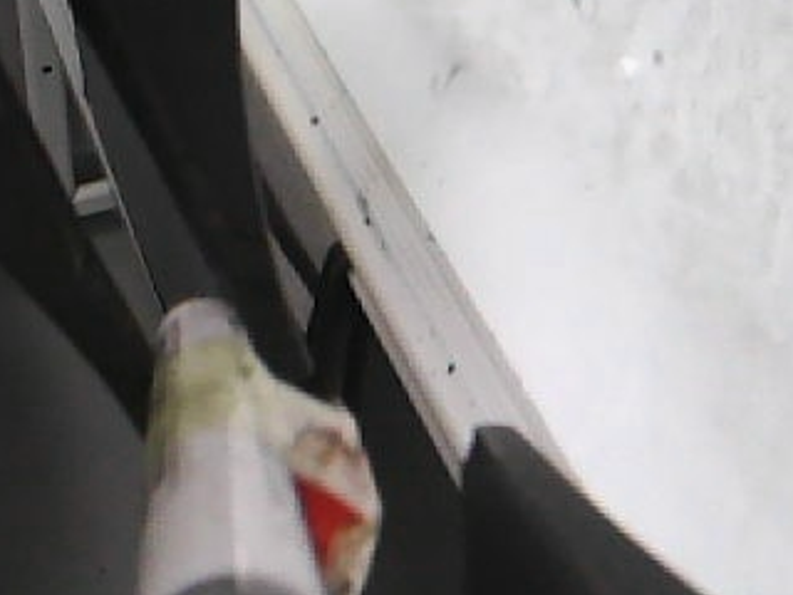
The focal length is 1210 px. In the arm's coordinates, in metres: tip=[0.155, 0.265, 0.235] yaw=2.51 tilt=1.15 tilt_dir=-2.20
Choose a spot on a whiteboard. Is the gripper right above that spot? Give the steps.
Whiteboard: at (754, 110)
Where the gripper would land: (224, 511)
Gap right in the picture ≈ 0.106 m
Gap up in the picture ≈ 0.116 m
Picture right, in the arm's axes = (cos(yaw), sin(yaw)) = (cos(2.51), sin(2.51)) = (-0.807, 0.590)
Picture up, in the arm's axes = (-sin(yaw), cos(yaw)) = (-0.590, -0.807)
Move = gap right × picture right + gap up × picture up = 0.106 × (-0.807, 0.590) + 0.116 × (-0.590, -0.807) = (-0.154, -0.031) m
Target = tip + move = (0.155, 0.265) + (-0.154, -0.031) = (0.001, 0.234) m
Distance to move = √((-0.154)² + (-0.031)²) = 0.157 m
Lined up (within 0.02 m)? 0.157 ≥ 0.02, so no
